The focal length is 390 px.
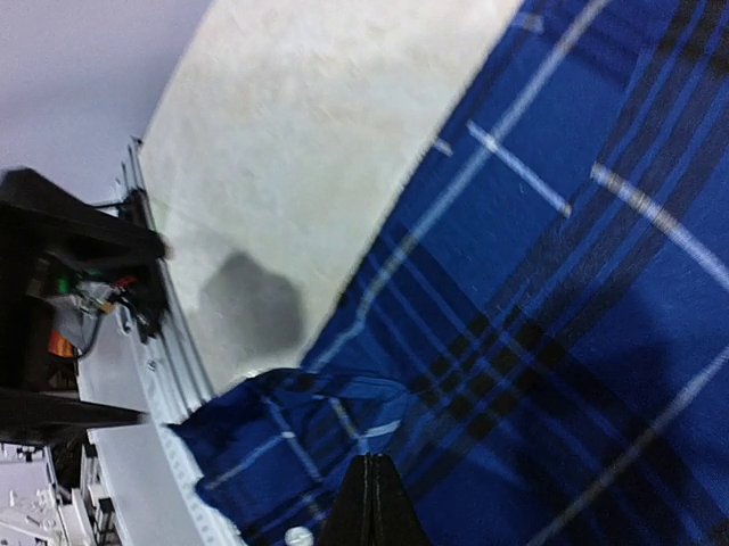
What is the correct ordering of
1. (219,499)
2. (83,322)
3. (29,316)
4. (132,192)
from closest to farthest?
(29,316) → (219,499) → (132,192) → (83,322)

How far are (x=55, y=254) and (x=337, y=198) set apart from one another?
14.7 cm

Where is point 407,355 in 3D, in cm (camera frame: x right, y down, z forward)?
(1.5, 3.1, 13.9)

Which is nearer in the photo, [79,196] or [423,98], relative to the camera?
[423,98]

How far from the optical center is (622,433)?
0.083 m

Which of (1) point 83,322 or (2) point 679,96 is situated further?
(1) point 83,322

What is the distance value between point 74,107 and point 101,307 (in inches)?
11.77

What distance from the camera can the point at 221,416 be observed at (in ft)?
0.554

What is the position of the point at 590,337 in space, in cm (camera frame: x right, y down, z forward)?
(6.2, 1.8, 9.4)

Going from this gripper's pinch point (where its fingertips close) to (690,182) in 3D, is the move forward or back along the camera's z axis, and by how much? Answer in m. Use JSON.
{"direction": "back", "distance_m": 0.018}

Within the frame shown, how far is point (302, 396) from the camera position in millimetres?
164

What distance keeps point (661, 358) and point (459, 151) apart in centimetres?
9.7

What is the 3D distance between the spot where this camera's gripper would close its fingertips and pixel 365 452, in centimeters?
5.9

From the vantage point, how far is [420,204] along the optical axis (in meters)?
0.142

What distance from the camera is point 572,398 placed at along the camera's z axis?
0.312 ft

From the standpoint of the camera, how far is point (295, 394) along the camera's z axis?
0.541 ft

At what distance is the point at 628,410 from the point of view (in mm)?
84

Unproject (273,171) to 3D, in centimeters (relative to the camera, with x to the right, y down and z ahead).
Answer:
(-5.8, -6.3, 23.5)

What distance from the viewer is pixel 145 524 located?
0.379m

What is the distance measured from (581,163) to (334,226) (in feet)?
0.406

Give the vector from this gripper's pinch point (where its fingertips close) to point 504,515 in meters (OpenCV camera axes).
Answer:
(0.040, 0.021, 0.003)

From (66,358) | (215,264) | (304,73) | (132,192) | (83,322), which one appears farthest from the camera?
(66,358)

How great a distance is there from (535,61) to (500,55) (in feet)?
0.054

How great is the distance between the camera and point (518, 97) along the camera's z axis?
12.2 cm

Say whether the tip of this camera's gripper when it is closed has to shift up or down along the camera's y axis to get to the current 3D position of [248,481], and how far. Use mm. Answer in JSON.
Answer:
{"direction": "down", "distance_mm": 50}

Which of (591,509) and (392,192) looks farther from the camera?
(392,192)

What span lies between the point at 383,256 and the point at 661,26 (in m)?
0.134
